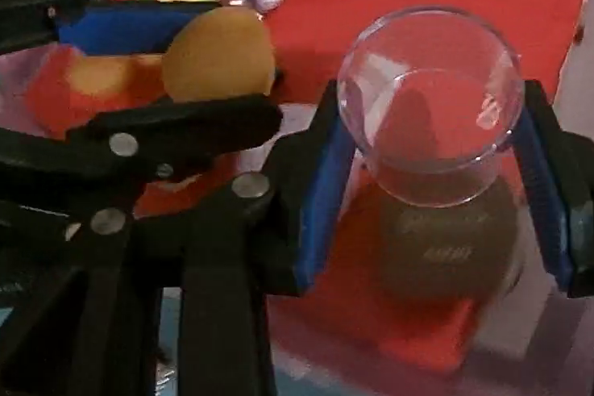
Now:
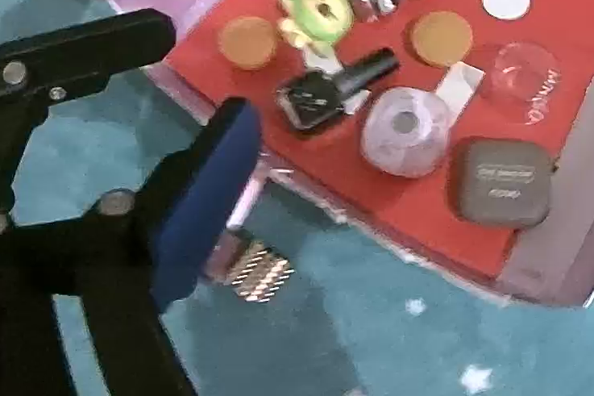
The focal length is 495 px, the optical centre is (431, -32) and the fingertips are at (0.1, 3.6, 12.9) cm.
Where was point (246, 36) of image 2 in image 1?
[94, 64]
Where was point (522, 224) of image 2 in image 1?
[483, 294]
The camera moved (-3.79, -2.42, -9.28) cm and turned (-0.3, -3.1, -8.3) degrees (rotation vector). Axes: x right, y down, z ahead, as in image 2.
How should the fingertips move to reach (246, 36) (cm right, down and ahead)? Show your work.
Match in image 1: (94, 64)
Lens distortion: too large to triangulate
Depth ≈ 30.4 cm
Right of the camera ≈ -12.1 cm
Down from the camera ≈ 4.4 cm
From the fingertips = (right, down, depth) − fingertips = (-12.1, 4.4, 30.4) − (0.1, 3.6, 12.9) = (-12.2, 0.8, 17.5) cm
Between the fingers? no
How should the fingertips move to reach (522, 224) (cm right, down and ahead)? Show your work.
Match in image 1: (483, 294)
Lens distortion: too large to triangulate
Depth ≈ 22.9 cm
Right of the camera ≈ 4.7 cm
Down from the camera ≈ 13.3 cm
From the fingertips = (right, down, depth) − fingertips = (4.7, 13.3, 22.9) − (0.1, 3.6, 12.9) = (4.6, 9.7, 10.0) cm
Between the fingers? no
